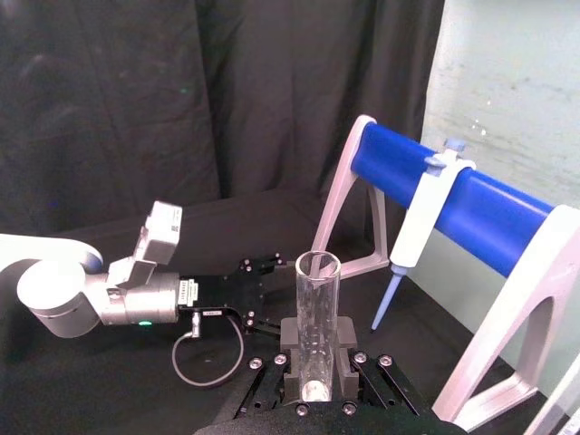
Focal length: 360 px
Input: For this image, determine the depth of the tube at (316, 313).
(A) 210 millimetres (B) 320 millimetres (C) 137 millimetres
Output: C
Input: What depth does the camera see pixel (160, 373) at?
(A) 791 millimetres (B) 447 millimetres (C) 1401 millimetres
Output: B
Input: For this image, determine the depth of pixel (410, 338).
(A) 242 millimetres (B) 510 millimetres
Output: B
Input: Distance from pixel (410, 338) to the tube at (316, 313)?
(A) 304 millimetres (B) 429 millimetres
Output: B
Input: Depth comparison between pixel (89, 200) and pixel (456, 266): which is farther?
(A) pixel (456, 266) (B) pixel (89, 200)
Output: A
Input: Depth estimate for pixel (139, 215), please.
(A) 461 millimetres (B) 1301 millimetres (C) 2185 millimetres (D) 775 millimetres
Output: D
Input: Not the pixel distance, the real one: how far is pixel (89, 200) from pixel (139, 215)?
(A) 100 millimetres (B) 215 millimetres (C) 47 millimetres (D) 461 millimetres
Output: A
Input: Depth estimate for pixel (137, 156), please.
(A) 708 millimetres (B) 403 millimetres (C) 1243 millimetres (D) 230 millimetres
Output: A
